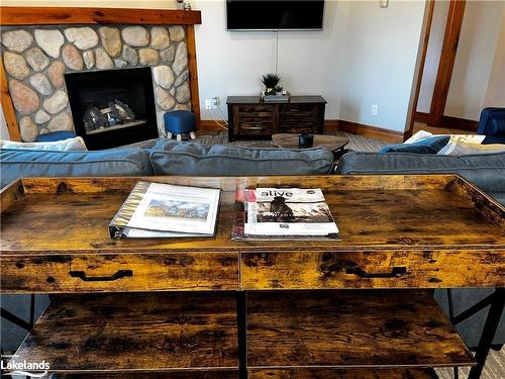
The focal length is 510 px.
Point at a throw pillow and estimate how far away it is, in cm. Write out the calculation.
Pixel: (418, 146)
Opposite edges: (379, 152), (447, 141)
Size in pixels = sqrt((447 - 379)^2 + (152 - 141)^2) = 69 px
True size ≈ 31.6 cm
Depth = focal length * true size / size in pixels = 510 * 31.6 / 69 = 233.6 cm
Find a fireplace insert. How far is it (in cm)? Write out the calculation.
Pixel: (112, 106)
Opposite edges: (69, 98), (155, 114)
Size in pixels = sqrt((155 - 69)^2 + (114 - 98)^2) = 87 px
True size ≈ 84.9 cm
Depth = focal length * true size / size in pixels = 510 * 84.9 / 87 = 497.7 cm
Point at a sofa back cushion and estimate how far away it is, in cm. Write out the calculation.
Pixel: (237, 160)
Opposite edges: (150, 158), (332, 164)
Size in pixels = sqrt((332 - 150)^2 + (164 - 158)^2) = 182 px
True size ≈ 73.4 cm
Depth = focal length * true size / size in pixels = 510 * 73.4 / 182 = 205.7 cm
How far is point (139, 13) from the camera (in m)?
4.540
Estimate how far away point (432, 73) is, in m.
5.631
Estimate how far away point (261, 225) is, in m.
1.614
